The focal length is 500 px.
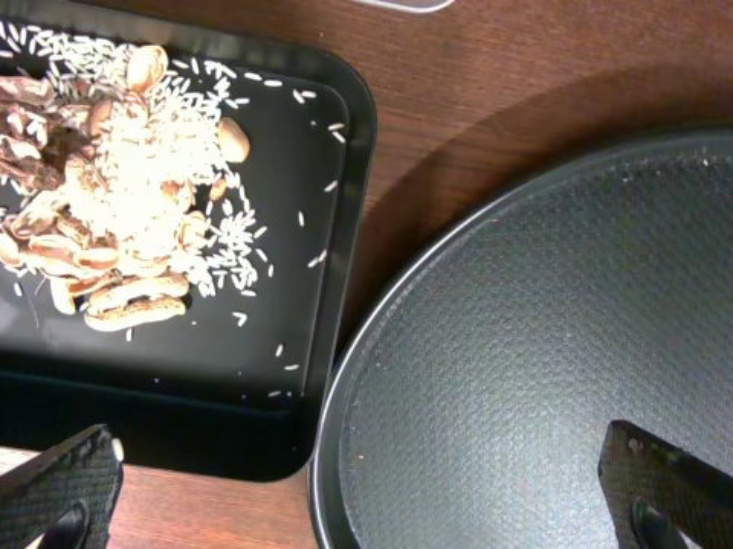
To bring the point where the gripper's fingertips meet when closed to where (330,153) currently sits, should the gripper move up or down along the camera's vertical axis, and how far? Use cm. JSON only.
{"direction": "up", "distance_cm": 8.8}

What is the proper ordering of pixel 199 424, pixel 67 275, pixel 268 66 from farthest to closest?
pixel 199 424 → pixel 67 275 → pixel 268 66

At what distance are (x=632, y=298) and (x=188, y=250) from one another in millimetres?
218

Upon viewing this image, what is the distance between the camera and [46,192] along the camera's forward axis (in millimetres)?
216

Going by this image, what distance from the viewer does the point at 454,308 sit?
24.7 cm

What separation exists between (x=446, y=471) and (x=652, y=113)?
0.690 feet

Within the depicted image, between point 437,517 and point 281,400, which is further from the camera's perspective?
point 437,517

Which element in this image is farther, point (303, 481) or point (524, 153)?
point (303, 481)

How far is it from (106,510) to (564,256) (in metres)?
0.213

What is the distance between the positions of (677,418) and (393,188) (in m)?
0.203

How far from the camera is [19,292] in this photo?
236 mm

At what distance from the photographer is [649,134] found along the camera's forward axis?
20.5 cm

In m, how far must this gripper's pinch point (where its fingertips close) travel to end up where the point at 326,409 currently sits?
0.151

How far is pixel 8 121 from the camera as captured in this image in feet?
0.591

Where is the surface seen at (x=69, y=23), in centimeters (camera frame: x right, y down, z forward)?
(-11.8, -10.0, 19.5)

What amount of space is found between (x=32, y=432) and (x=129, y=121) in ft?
0.490

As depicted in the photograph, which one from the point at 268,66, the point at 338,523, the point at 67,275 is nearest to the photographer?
the point at 268,66

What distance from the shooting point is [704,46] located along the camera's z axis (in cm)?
21.4

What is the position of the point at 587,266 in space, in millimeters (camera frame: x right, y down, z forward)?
(107, -4, 241)

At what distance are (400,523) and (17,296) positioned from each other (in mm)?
239

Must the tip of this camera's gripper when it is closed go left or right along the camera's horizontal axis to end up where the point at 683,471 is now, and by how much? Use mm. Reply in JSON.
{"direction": "right", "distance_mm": 48}

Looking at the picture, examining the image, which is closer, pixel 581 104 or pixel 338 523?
pixel 581 104

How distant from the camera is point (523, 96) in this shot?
0.218 metres

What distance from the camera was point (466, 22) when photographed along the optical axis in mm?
208

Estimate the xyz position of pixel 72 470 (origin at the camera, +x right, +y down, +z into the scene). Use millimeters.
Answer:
(-48, 32, 79)

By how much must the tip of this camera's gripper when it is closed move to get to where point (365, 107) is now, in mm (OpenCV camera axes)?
(1, -98, 94)

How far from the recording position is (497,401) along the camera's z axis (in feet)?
0.870
